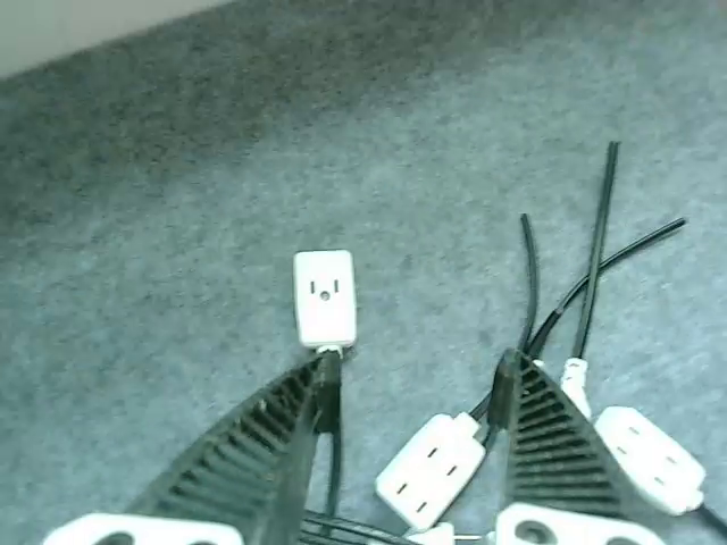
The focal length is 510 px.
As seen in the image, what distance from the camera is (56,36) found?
0.338 m

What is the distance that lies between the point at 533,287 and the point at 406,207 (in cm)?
9.5

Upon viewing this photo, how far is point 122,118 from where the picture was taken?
0.336m

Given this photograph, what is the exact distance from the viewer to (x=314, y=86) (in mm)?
354

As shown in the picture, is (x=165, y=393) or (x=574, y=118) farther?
(x=574, y=118)

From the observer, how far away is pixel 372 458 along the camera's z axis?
0.935 feet

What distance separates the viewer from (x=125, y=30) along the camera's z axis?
354 mm

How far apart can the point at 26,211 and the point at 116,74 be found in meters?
0.108

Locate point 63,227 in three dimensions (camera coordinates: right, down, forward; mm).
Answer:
(-191, -28, 313)

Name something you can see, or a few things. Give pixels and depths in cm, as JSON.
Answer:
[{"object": "socket block", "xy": [429, 468], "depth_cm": 26.1}]

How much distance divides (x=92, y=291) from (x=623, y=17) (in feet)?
1.388

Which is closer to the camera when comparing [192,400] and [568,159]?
[192,400]

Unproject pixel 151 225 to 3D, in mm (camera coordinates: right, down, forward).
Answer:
(-138, -29, 317)

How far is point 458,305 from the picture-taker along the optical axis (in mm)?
315

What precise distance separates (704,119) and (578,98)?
3.74 inches

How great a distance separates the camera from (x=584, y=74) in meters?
0.377

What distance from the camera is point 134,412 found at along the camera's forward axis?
286 mm
